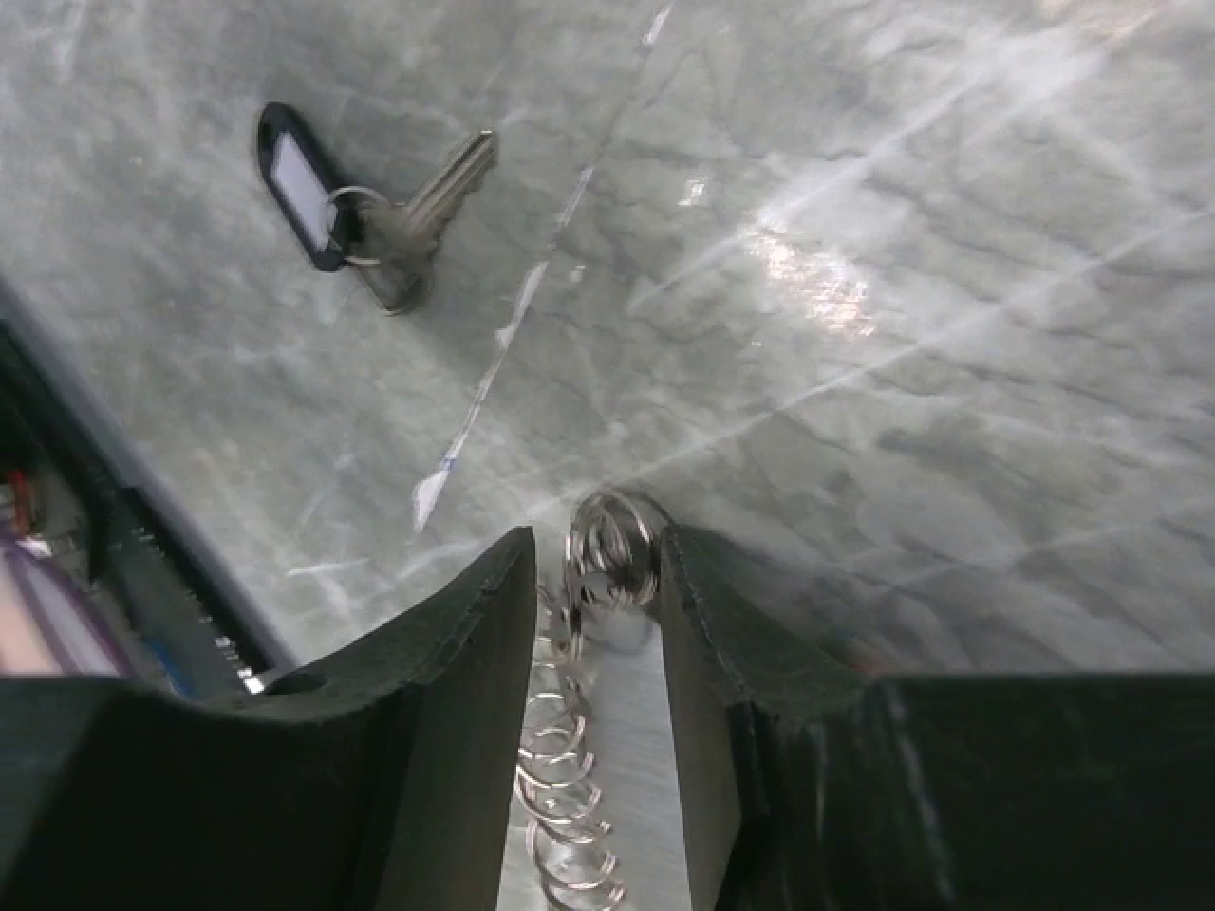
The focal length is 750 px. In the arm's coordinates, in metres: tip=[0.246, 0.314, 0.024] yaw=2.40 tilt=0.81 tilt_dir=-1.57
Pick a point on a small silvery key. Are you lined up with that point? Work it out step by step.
Small silvery key: pixel (344, 223)
Spot straight below the gripper: (613, 533)
Offset right in the picture ≈ -0.072 m
Offset up in the picture ≈ 0.061 m
Picture right, in the arm's axes = (cos(yaw), sin(yaw)) = (cos(2.40), sin(2.40)) = (-0.737, 0.675)
Picture up, in the arm's axes = (-sin(yaw), cos(yaw)) = (-0.675, -0.737)
Move = offset right * picture right + offset up * picture up = -0.072 * (-0.737, 0.675) + 0.061 * (-0.675, -0.737) = (0.012, -0.094) m
Goal = tip + move = (0.246, 0.314) + (0.012, -0.094) = (0.258, 0.220) m
Distance to move = sqrt(0.012^2 + (-0.094)^2) = 0.095 m
Lined up (within 0.02 m)? 0.095 >= 0.02, so no
